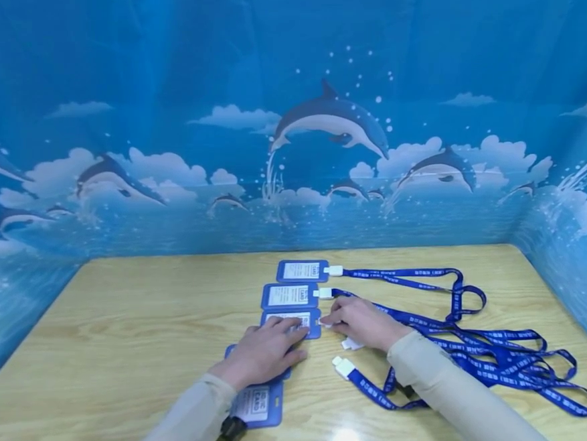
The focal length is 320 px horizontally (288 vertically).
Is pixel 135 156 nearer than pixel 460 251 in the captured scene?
Yes

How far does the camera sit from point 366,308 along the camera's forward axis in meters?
0.497

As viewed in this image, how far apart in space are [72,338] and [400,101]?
701mm

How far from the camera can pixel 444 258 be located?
27.26 inches

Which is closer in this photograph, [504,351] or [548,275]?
[504,351]

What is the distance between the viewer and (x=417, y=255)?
709 millimetres

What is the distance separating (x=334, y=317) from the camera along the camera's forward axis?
538 mm

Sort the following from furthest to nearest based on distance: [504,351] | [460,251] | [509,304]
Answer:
[460,251] > [509,304] > [504,351]

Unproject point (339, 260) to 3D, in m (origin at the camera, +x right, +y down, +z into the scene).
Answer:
(0.106, 0.101, 0.713)

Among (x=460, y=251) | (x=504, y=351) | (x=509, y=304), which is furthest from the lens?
(x=460, y=251)

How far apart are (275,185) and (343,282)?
0.875ft

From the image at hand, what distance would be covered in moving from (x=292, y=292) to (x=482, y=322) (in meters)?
0.370

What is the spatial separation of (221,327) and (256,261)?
177 millimetres

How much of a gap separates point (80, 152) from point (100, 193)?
0.102 meters

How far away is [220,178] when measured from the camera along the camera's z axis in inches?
22.97

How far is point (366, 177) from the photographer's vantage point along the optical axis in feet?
1.873

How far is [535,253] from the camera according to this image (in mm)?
651

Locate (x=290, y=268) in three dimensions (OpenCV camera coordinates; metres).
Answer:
(-0.004, 0.118, 0.708)

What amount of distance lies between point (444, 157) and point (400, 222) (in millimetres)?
187

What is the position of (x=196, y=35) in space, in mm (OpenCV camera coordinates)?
(-119, -257, 422)

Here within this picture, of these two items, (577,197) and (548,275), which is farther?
(548,275)

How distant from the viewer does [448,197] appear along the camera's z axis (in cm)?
61.1

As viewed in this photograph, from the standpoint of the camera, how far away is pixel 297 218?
0.665m
